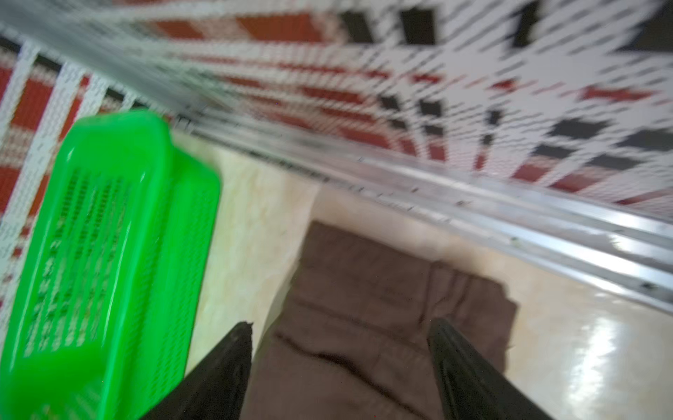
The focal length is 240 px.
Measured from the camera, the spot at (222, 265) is 12.1 inches away.
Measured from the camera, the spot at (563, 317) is 6.5 inches away.
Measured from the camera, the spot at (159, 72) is 12.6 inches away.
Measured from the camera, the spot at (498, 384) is 2.5 inches away.
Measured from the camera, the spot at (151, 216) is 9.0 inches away.
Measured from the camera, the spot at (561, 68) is 4.0 inches away.
